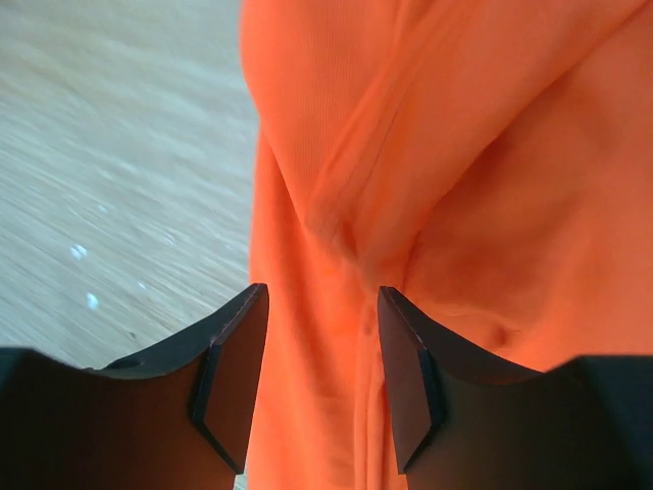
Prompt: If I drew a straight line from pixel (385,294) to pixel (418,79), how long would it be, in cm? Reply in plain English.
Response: Best guess: 7.6 centimeters.

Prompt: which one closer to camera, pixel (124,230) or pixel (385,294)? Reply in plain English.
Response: Pixel (385,294) is closer to the camera.

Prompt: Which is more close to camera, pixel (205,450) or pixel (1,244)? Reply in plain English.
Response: Pixel (205,450).

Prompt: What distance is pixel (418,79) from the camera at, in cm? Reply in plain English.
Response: Looks like 14.0 centimeters.

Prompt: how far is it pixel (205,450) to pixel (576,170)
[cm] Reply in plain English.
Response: roughly 14.6 centimeters

